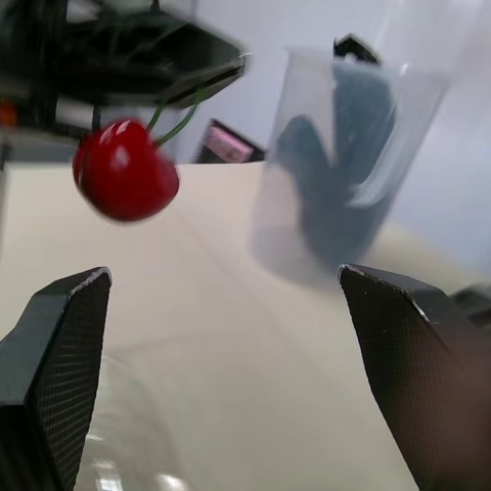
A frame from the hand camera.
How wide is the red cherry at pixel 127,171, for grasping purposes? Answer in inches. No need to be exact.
1 inch
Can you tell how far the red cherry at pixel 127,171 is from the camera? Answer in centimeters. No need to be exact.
13 centimeters
